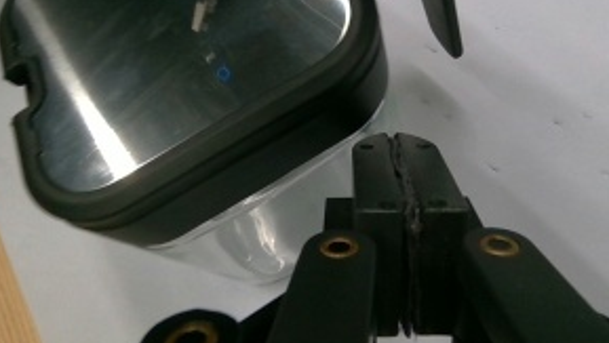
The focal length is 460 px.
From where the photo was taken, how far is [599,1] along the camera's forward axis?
6.38 inches

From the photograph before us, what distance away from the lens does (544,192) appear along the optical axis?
0.474ft

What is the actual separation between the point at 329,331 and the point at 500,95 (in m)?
0.133

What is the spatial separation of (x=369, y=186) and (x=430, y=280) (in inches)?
0.81

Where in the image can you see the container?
(190, 66)

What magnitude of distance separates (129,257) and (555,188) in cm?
15.4

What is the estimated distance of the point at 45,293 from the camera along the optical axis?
187 millimetres

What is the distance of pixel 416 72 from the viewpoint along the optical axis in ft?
0.569

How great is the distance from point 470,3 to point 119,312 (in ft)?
0.588

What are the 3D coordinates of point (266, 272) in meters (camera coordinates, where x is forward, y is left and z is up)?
(0.156, 0.012, -0.033)

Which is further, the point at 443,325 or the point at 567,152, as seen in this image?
the point at 567,152

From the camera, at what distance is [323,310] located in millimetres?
60

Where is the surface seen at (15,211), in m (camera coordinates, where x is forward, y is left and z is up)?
(0.205, 0.120, -0.016)

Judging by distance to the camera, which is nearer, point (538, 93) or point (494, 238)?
point (494, 238)

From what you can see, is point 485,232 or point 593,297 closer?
point 485,232

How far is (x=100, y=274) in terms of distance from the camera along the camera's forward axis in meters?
0.183

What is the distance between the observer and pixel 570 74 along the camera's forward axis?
0.510 feet

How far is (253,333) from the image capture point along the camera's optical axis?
64 millimetres
